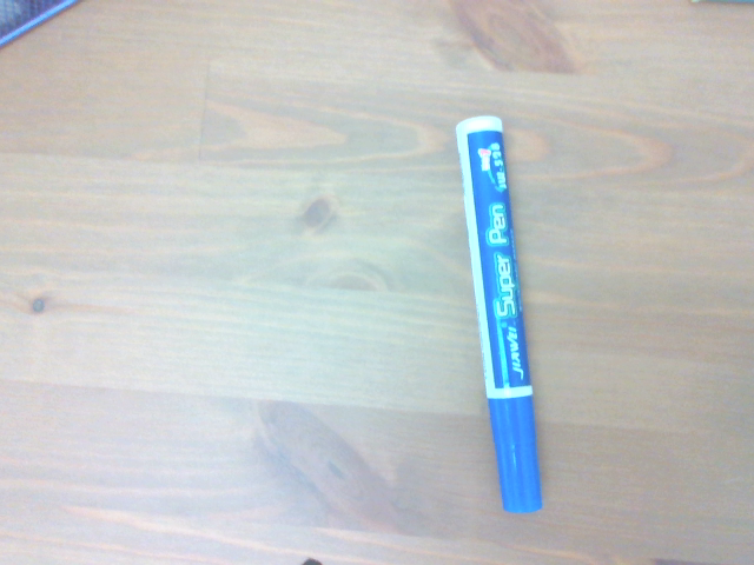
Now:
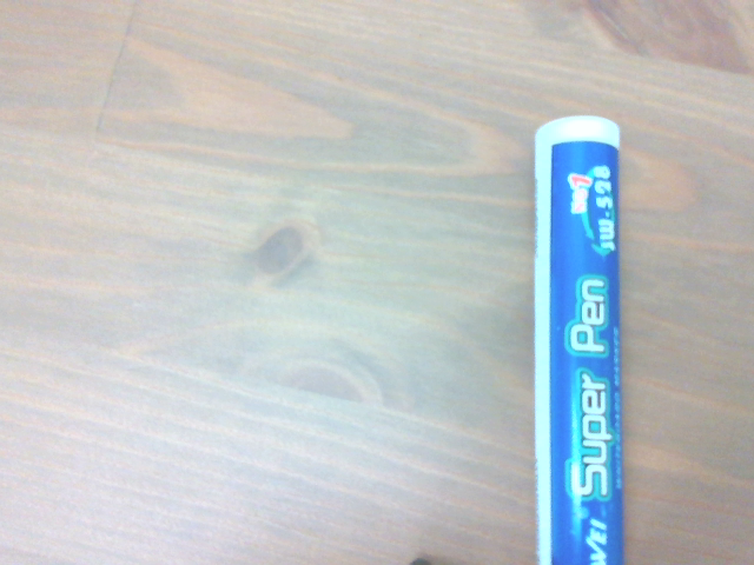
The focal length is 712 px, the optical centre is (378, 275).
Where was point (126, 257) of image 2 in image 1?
[230, 228]
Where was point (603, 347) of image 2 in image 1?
[506, 240]
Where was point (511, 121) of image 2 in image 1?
[439, 120]
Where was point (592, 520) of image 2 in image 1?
[508, 328]
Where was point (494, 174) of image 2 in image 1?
[433, 152]
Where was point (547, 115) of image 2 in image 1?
[460, 115]
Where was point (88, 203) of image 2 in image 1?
[203, 200]
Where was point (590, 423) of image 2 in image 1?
[503, 279]
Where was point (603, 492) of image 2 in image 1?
[513, 313]
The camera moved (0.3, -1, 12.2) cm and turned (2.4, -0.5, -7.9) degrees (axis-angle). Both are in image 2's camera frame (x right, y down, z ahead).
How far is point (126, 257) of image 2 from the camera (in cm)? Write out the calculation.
Same point in image 1: (230, 228)
Lens distortion: small
Without the rotation = (230, 228) rotated by (-2.4, 0.5, 7.9) degrees = (243, 238)
Disparity in x = 243 - 126 = 117 px
Pixels from centre = 243 - 378 = -135 px
Depth = (focal length * move right - pixels from centre * move ahead) / disparity = (712 * 0.3 - (-135) * 12.2) / 117 = (213.6 - (-1647)) / 117 = 1860.6 / 117 = 15.9 cm
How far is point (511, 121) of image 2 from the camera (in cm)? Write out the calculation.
Same point in image 1: (439, 120)
Lens distortion: small
Without the rotation = (439, 120) rotated by (-2.4, 0.5, 7.9) degrees = (463, 161)
Disparity in x = 463 - 511 = -48 px
Pixels from centre = 463 - 378 = 85 px
Depth = (focal length * move right - pixels from centre * move ahead) / disparity = (712 * 0.3 - 85 * 12.2) / (-48) = (213.6 - 1037) / (-48) = -823.4 / (-48) = 17.2 cm
